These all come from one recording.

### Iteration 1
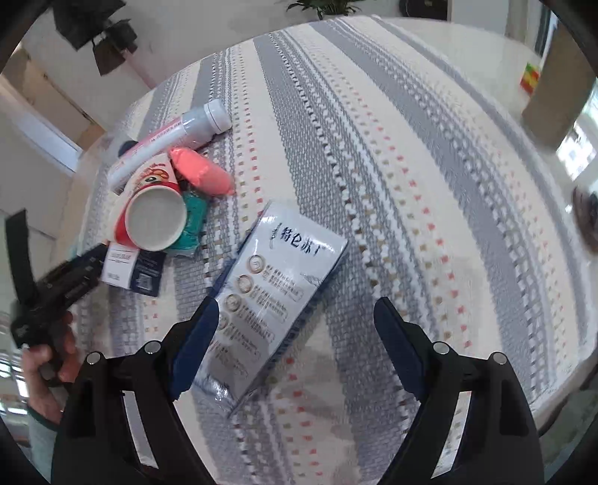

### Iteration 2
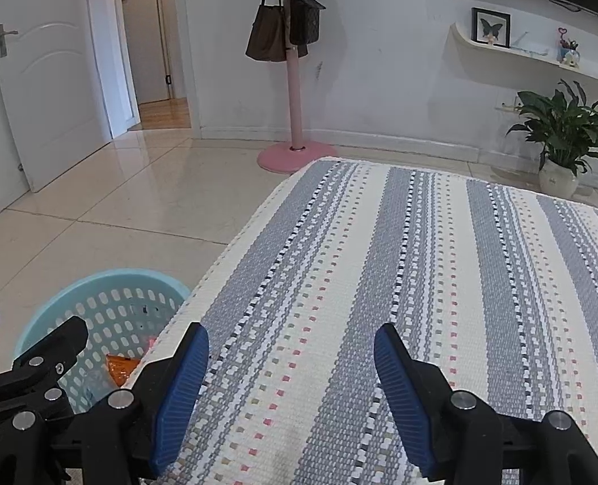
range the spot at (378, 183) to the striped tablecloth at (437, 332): 26.8cm
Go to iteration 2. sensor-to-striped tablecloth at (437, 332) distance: 27.2cm
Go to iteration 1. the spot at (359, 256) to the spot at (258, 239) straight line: 6.9cm
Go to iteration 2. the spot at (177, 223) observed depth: 117.1cm
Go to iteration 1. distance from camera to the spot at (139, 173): 16.7cm
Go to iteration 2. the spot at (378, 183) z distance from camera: 48.7cm
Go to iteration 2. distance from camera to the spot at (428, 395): 7.8cm
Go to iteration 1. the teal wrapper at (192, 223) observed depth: 18.0cm
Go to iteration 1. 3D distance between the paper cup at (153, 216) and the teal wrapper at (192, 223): 3.9cm
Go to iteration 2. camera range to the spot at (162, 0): 249.2cm
